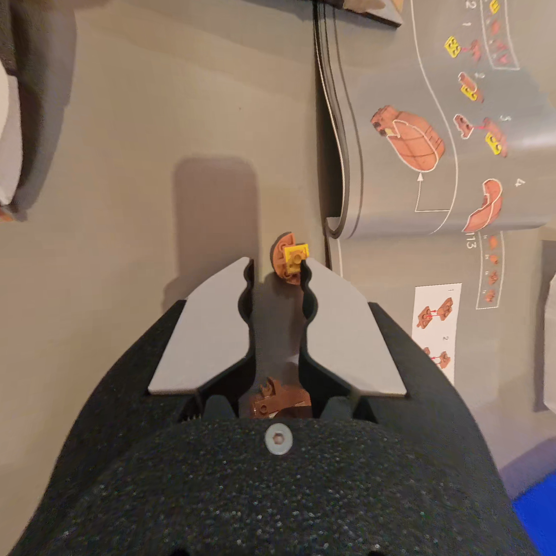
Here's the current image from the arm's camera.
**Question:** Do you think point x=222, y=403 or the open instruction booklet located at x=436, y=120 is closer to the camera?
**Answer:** point x=222, y=403

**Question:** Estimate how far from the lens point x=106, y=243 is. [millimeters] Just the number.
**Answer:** 136

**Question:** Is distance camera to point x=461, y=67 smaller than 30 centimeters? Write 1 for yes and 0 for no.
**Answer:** 1

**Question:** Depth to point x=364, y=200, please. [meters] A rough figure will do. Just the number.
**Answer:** 0.12

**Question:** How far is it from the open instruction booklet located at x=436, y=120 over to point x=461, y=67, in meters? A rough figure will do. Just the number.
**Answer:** 0.05

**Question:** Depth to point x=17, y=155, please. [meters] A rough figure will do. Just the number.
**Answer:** 0.11

